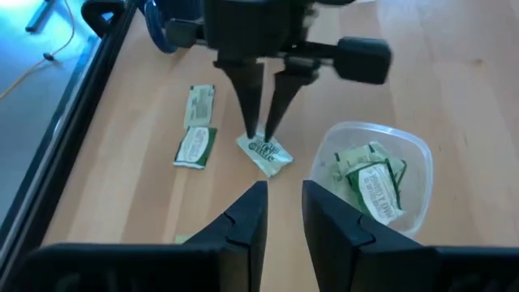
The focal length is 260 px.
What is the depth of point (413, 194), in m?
0.199
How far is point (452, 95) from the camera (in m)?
0.267
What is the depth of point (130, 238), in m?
0.270
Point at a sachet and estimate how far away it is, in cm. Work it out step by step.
Pixel: (265, 152)
Edges: (252, 161), (276, 139)
Apparent span = sqrt((276 - 252)^2 + (161 - 139)^2) = 33 px
Real span: about 3.5 cm
Distance = focal length * real span / apparent span = 260 * 3.5 / 33 = 27.6 cm
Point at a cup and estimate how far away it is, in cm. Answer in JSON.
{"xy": [413, 150], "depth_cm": 20.3}
